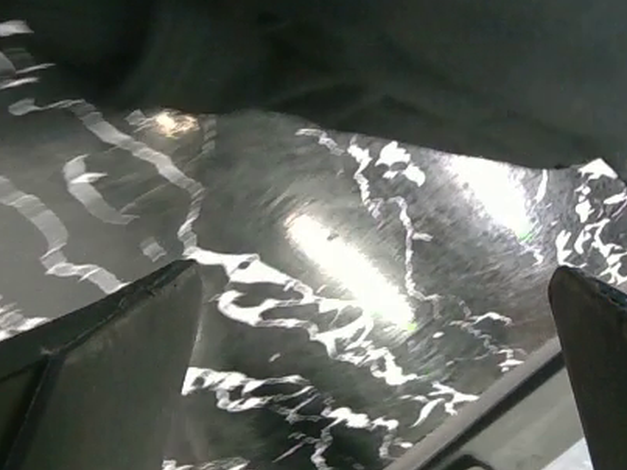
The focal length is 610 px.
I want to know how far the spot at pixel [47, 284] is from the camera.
20.0 cm

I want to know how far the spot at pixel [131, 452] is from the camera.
11.5 cm

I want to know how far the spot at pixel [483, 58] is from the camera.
13.5 cm

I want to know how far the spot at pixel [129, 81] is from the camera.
13.4 cm

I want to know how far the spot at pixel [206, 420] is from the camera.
27.5 cm

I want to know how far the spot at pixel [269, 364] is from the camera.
26.7 cm

